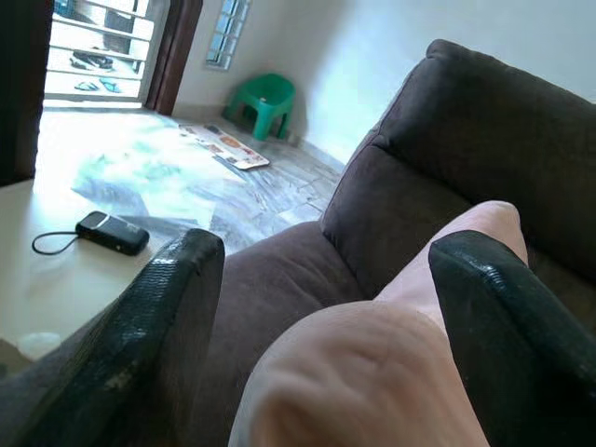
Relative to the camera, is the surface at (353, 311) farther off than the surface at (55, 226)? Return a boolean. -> false
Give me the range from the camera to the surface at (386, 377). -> The depth is 5.0 in.
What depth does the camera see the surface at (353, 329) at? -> Looks like 5.8 in.
